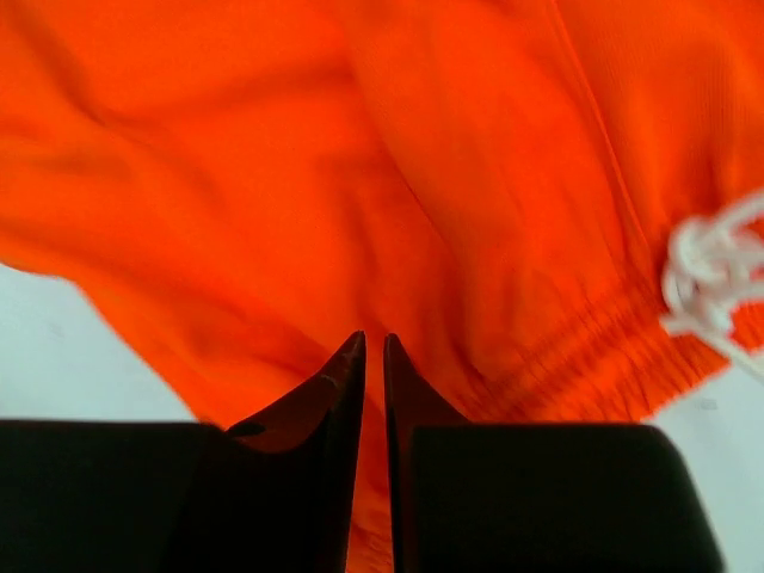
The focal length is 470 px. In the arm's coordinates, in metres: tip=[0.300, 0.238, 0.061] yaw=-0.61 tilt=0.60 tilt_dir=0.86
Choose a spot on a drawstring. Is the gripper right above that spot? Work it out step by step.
Drawstring: pixel (712, 273)
Where the gripper would land: (372, 304)
Offset right in the image: about 0.128 m
Offset up in the image: about 0.015 m
Image right, in the arm's axes = (cos(yaw), sin(yaw)) = (cos(-0.61), sin(-0.61)) = (0.820, -0.573)
Image up, in the arm's axes = (-sin(yaw), cos(yaw)) = (0.573, 0.820)
Move = offset right * image right + offset up * image up = 0.128 * (0.820, -0.573) + 0.015 * (0.573, 0.820) = (0.114, -0.061) m
Target = tip + move = (0.300, 0.238) + (0.114, -0.061) = (0.414, 0.177) m
Length of the move = sqrt(0.114^2 + (-0.061)^2) = 0.129 m
Lined up (within 0.02 m)? 0.129 >= 0.02, so no
